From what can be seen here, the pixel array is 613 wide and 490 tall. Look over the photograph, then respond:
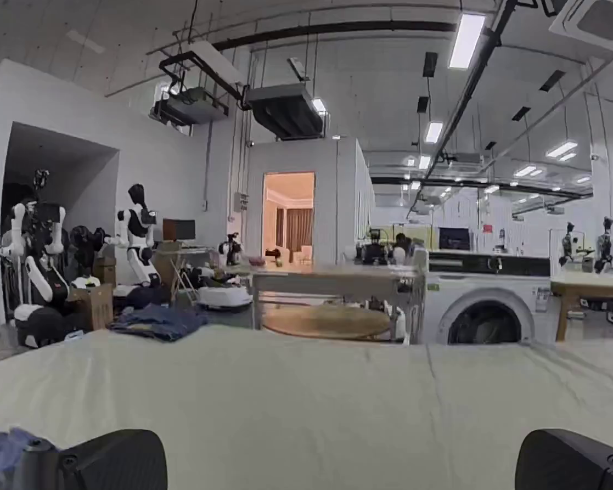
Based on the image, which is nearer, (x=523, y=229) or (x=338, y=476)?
(x=338, y=476)

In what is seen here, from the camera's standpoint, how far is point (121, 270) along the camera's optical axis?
4.33m

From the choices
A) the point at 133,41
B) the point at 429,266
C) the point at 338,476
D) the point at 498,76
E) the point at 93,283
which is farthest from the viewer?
the point at 498,76

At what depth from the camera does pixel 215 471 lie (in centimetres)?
30.4

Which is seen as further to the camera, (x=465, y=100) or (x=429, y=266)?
(x=465, y=100)

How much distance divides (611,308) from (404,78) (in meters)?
6.70

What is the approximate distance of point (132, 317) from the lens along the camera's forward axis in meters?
0.89

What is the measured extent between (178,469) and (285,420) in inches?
7.52

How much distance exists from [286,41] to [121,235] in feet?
16.93

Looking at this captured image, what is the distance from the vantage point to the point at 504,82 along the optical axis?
618.9 centimetres

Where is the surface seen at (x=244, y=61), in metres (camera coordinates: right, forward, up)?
(-1.339, 5.771, 3.817)

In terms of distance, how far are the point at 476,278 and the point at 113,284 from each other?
4733mm

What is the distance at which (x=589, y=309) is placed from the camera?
11.280 ft

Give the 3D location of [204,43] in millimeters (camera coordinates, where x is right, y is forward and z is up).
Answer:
(-1342, 3411, 2610)

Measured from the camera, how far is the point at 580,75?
4.80 metres

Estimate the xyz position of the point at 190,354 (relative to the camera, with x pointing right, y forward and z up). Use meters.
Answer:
(-0.293, 0.712, -0.264)

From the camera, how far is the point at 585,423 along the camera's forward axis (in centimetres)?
31.0

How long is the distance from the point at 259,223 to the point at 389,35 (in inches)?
191.11

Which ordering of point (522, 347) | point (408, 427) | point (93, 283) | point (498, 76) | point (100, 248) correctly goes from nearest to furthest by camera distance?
point (408, 427) < point (522, 347) < point (93, 283) < point (100, 248) < point (498, 76)

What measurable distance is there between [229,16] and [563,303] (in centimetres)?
614.8

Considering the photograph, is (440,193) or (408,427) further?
(440,193)

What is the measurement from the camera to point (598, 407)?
33.9cm

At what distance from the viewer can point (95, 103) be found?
3.75 metres
